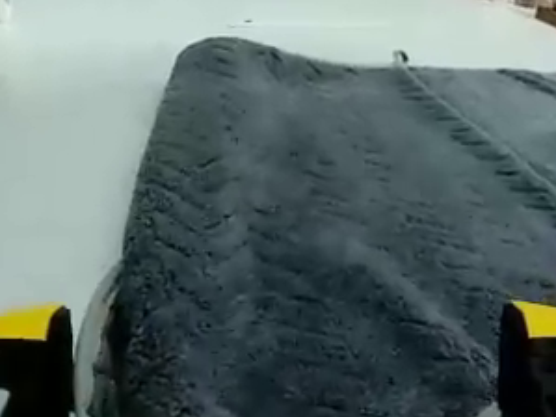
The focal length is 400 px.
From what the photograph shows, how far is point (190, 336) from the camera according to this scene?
144mm

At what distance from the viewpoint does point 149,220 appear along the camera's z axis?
176 millimetres

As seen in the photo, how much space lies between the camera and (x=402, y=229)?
213 millimetres

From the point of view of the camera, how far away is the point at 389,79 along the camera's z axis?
1.241 ft

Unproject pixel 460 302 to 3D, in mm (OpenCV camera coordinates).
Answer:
(88, 49, 176)

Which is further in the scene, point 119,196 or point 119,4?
point 119,4

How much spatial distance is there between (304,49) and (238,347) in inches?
14.85

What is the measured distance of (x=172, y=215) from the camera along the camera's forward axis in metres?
0.18

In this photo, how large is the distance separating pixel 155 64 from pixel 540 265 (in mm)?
374

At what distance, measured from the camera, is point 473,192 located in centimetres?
24.4

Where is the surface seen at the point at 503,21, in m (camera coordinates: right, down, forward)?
(0.599, -0.467, 0.830)

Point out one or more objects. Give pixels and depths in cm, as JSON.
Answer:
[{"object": "white table", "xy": [36, 157], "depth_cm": 23.3}, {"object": "grey towel", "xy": [397, 231], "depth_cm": 21.1}]

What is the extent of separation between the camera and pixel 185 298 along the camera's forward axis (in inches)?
6.06

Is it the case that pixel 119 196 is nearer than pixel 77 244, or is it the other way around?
pixel 77 244

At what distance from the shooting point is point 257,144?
26.2 centimetres

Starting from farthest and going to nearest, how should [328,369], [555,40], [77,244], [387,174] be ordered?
[555,40] → [387,174] → [77,244] → [328,369]

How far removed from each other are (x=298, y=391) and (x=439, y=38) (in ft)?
1.95

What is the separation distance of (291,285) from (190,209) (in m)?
0.06
